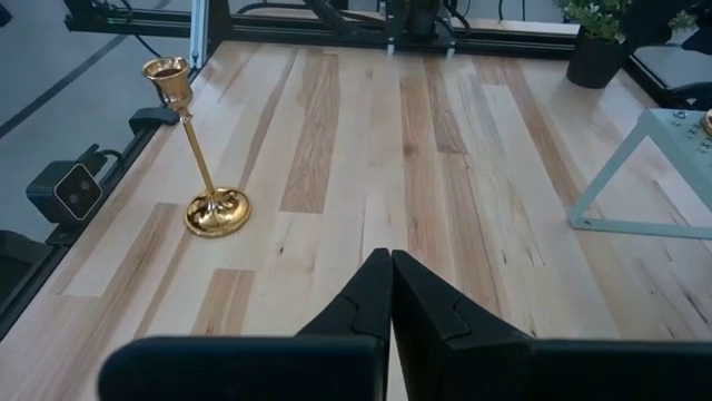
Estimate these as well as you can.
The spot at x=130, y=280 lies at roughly 31.0 cm from the camera.
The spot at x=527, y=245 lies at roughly 35.3 cm from the camera.
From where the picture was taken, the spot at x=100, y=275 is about 31.2 cm away.
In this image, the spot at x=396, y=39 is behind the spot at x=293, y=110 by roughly 12.3 cm.
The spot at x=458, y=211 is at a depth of 38.1 cm.
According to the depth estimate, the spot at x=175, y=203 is 37.3 cm from the camera.
